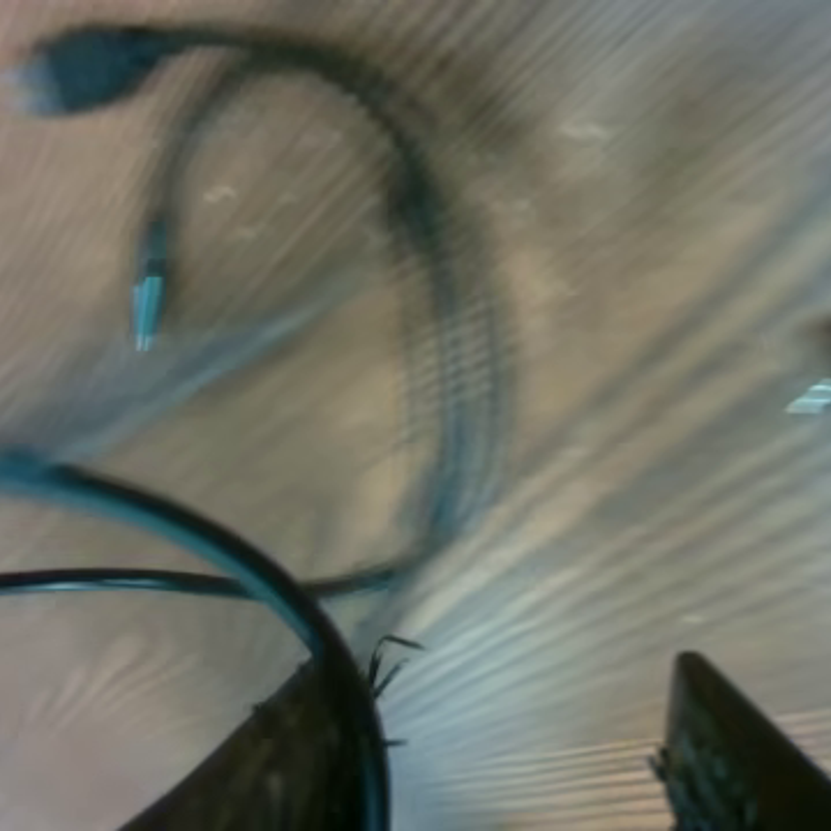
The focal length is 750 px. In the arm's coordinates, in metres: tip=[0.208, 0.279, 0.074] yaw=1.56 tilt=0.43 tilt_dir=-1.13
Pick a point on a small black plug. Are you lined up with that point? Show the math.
Small black plug: pixel (86, 65)
Spot straight below the gripper: (684, 364)
Offset right in the picture ≈ -0.154 m
Offset up in the picture ≈ 0.047 m
Picture right, in the arm's axes = (cos(yaw), sin(yaw)) = (cos(1.56), sin(1.56)) = (0.011, 1.000)
Picture up, in the arm's axes = (-sin(yaw), cos(yaw)) = (-1.000, 0.011)
Move = offset right × picture right + offset up × picture up = -0.154 × (0.011, 1.000) + 0.047 × (-1.000, 0.011) = (-0.049, -0.153) m
Goal = tip + move = (0.208, 0.279) + (-0.049, -0.153) = (0.159, 0.126) m
Distance to move = √((-0.049)² + (-0.153)²) = 0.161 m
Lined up (within 0.02 m)? 0.161 ≥ 0.02, so no
